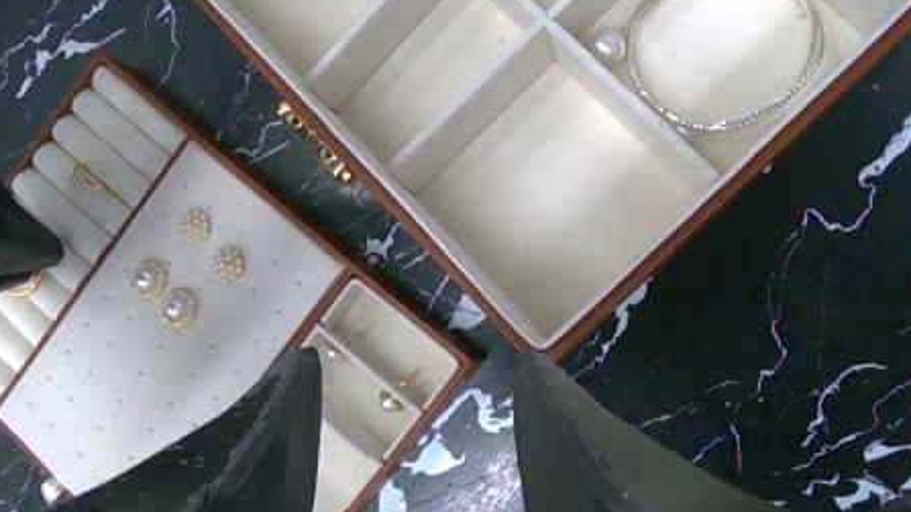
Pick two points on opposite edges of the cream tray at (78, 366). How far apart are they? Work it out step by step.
Physical size ≈ 15.1 cm
Edge pixels: (64, 487), (290, 210)
Size in pixels = √((290 - 64)² + (487 - 210)²) = 357 px
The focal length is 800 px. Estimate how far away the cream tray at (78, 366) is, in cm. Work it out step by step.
Depth = focal length · physical size / size in pixels = 800 · 15.1 / 357 = 33.8 cm
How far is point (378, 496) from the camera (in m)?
0.33
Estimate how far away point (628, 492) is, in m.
0.08
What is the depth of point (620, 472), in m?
0.09
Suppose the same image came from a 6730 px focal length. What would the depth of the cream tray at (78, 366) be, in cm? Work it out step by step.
Depth = focal length · physical size / size in pixels = 6730 · 15.1 / 357 = 284.7 cm
